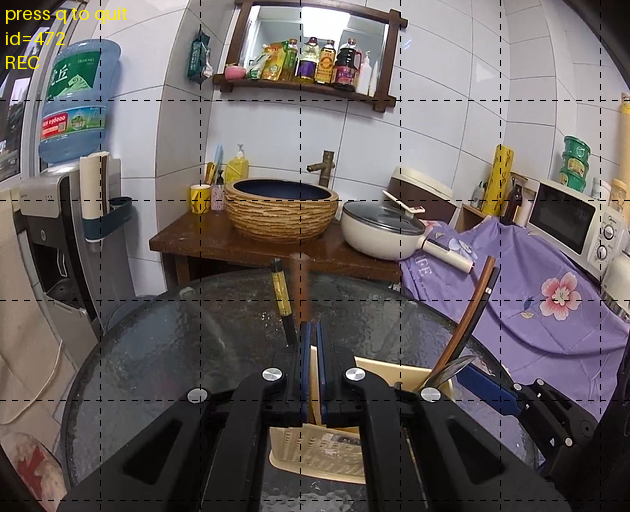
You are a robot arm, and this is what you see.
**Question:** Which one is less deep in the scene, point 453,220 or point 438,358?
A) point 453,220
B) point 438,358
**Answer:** B

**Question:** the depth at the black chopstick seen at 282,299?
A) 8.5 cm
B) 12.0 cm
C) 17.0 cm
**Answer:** C

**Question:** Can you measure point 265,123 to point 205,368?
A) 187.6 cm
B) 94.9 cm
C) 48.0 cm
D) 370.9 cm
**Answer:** B

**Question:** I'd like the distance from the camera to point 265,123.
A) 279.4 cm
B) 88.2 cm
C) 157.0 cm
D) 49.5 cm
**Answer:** B

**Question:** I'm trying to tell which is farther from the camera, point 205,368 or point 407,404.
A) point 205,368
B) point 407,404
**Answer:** A

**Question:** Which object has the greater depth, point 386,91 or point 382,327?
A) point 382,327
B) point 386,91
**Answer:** B

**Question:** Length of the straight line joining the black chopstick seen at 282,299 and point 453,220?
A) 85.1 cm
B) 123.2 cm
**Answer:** B

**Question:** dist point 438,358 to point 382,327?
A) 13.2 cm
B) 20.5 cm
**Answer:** A

